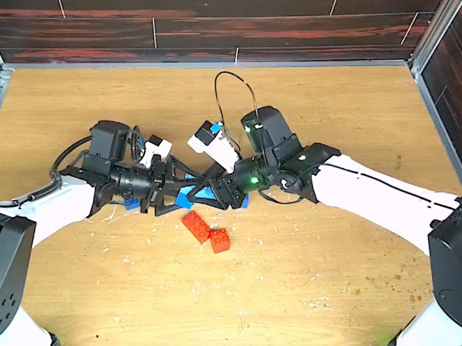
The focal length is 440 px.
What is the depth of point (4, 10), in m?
1.113
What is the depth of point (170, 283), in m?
0.860
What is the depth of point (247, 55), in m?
1.225
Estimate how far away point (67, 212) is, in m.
0.612
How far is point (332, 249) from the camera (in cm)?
90.0
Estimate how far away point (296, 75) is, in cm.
120.5
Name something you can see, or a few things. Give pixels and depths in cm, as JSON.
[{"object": "red 2x2 brick", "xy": [220, 240], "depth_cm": 87.3}]
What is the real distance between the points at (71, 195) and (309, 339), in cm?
51.7
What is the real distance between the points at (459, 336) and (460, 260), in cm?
15.4
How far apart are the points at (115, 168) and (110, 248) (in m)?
0.229
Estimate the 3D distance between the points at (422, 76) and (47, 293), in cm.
112.0
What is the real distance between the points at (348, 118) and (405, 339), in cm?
58.2
